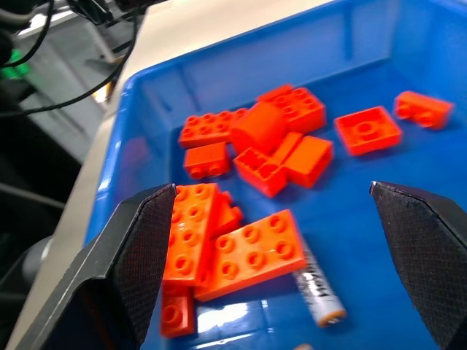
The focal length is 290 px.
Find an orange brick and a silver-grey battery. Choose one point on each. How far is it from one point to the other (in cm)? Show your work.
Orange brick: at (263, 251), depth ≈ 14.7 cm
Silver-grey battery: at (325, 305), depth ≈ 12.8 cm
Offset in the image plane ≈ 3.2 cm
Depth offset = 14.7 - 12.8 = 1.9 cm
Total distance = √(offset in the image plane² + depth offset²) = √(3.2² + 1.9²) = 3.7 cm
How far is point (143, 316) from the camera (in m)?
0.070
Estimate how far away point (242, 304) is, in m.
0.148
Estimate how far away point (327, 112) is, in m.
0.231
